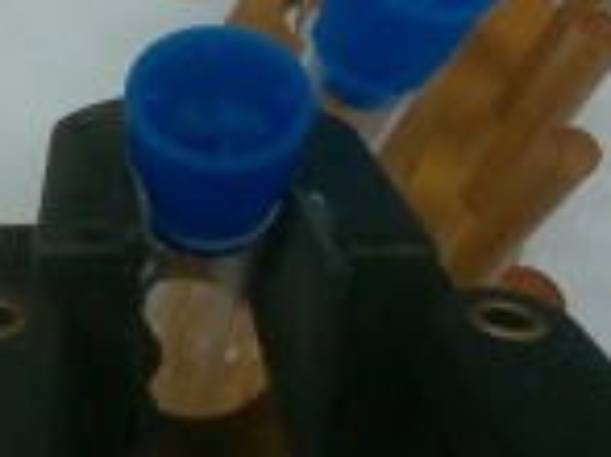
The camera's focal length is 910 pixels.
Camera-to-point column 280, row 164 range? Looks like 8.2 centimeters.
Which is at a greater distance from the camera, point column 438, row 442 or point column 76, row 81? My answer is point column 76, row 81.
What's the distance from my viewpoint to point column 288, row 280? I'd say 8.8 centimeters.
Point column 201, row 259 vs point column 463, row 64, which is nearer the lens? Point column 201, row 259, by the look of it.
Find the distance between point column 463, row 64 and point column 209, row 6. About 7.0 centimeters apart.
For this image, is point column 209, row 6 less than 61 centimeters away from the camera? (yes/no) yes
